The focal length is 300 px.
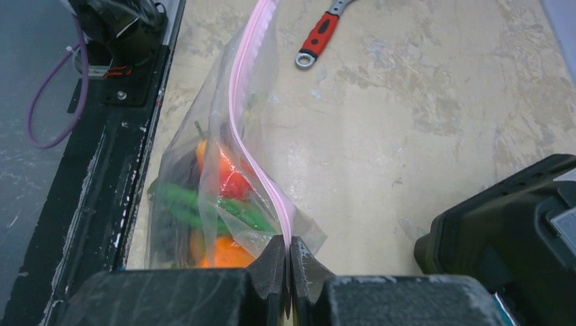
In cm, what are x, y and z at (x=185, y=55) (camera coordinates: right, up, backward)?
(-18.8, 19.5, -51.4)

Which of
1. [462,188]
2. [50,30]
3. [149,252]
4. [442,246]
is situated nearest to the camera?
[442,246]

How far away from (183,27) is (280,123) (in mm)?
271

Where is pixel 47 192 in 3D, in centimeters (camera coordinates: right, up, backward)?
(-34.2, -3.6, -40.6)

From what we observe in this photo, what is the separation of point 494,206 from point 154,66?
0.515 metres

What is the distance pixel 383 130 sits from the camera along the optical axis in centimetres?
46.5

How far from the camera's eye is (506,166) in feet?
1.468

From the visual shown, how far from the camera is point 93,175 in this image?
0.421 metres

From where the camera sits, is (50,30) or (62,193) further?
(50,30)

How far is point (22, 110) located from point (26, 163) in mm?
96

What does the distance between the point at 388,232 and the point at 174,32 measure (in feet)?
1.629

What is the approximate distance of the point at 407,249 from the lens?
39.7 cm

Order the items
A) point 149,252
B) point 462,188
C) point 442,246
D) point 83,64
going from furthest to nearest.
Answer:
point 83,64
point 462,188
point 149,252
point 442,246

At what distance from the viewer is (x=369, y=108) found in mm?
481

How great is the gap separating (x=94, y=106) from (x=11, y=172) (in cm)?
14.3

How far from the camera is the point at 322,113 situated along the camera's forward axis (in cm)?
47.4

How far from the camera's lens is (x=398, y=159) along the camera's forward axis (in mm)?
447

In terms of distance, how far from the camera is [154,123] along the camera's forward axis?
1.512ft

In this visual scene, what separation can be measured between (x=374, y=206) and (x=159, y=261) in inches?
11.82

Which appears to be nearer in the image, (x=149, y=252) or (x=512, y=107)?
(x=149, y=252)

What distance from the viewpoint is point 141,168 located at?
431 mm

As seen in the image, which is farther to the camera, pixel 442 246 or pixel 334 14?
pixel 334 14

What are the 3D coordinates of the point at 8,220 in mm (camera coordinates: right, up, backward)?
(-381, -72, -390)
